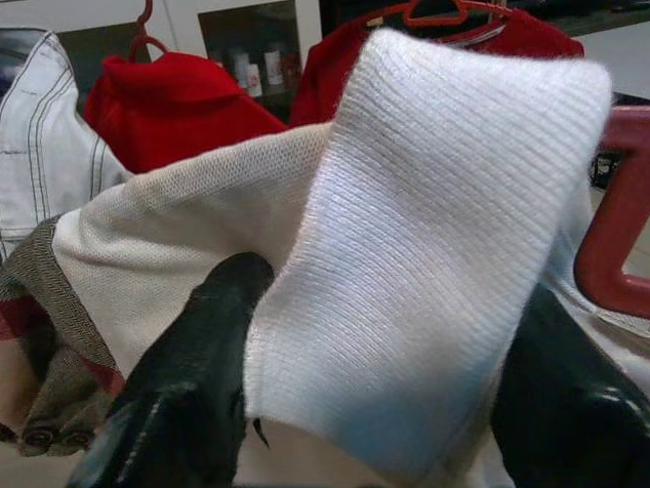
**Question:** Okay, the point at (154, 325) versus the point at (455, 451): which one's closer to the camera?
**Answer:** point at (455, 451)

**Question:** Is the point at (451, 200) nearer to the point the photo was taken from than the point at (170, 200)? Write 1 for yes and 0 for no.
**Answer:** 1

**Question:** The point at (384, 417): less than 20 cm from camera? Write 1 for yes and 0 for no.
**Answer:** 1

**Question:** Between the point at (170, 200) and the point at (451, 200), what's the distance in cm? Number only.
**Answer:** 6.1

**Question:** Is the camera more than 23 cm away from the point at (14, 267)? Write 1 for yes and 0 for no.
**Answer:** 0

**Question:** Give the depth of the point at (267, 170) relative to the camera. Measure in cm. Number only.
**Answer:** 7.9

**Question:** Give an estimate of the distance between the point at (154, 325) and the point at (267, 170). Measure in cm. Number only.
**Answer:** 6.3

